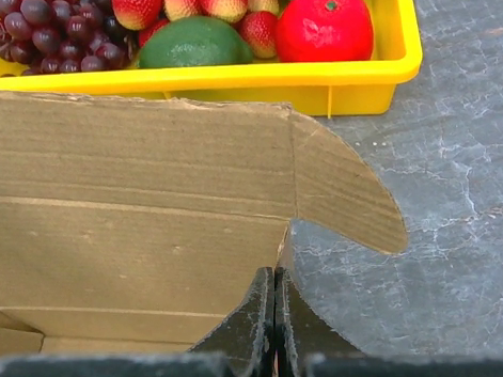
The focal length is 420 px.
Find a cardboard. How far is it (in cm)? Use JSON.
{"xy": [112, 223], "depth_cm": 16.7}
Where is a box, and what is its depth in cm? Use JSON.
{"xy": [323, 88], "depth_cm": 30.5}
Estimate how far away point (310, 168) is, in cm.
13.8
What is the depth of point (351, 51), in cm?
30.4
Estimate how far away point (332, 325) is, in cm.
27.4
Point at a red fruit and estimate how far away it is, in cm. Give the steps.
Location: (326, 21)
Opposite edges: (278, 22), (371, 22)
Span in pixels = 371 − 278 = 93 px
True span ≈ 6.9 cm
Distance from the camera = focal length × true span / span in pixels = 420 × 6.9 / 93 = 31.2 cm
